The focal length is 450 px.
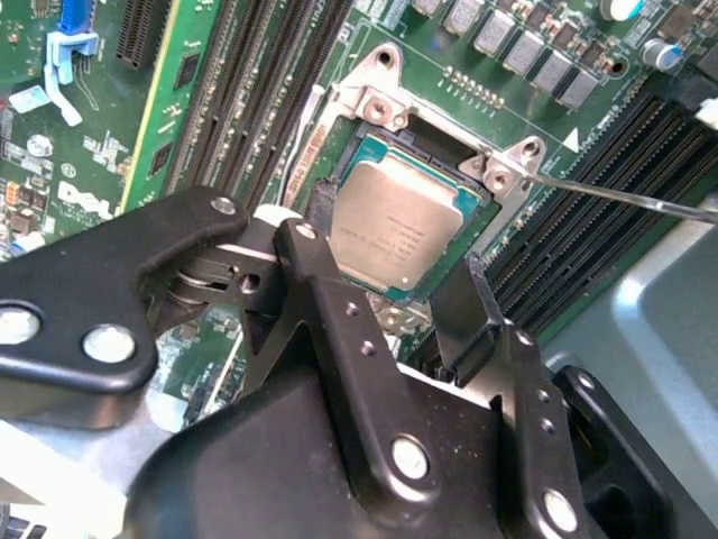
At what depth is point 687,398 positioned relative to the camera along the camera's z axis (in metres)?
0.133

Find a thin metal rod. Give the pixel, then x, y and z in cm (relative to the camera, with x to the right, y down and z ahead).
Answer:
[628,197], at (6.6, -1.7, 10.6)

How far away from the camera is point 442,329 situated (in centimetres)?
13.9

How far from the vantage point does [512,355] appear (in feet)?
0.341

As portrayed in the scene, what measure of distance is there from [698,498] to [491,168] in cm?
10.9

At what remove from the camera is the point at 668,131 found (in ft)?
0.450

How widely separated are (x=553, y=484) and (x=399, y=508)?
0.033 m

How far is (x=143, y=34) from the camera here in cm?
12.6

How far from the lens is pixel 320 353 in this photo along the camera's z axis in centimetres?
7.6

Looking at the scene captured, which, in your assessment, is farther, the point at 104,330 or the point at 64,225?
the point at 64,225

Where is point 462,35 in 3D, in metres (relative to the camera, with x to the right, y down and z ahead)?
(0.030, -0.066, 0.126)

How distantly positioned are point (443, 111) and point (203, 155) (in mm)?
81

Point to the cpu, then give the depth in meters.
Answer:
[393,225], 0.156 meters

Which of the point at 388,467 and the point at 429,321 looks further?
the point at 429,321

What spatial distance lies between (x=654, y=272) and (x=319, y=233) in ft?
0.438

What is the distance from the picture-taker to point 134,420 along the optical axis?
6.2 centimetres

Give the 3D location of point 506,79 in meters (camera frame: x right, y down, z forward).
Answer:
(0.045, -0.058, 0.135)

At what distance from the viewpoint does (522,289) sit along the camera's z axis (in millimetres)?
175
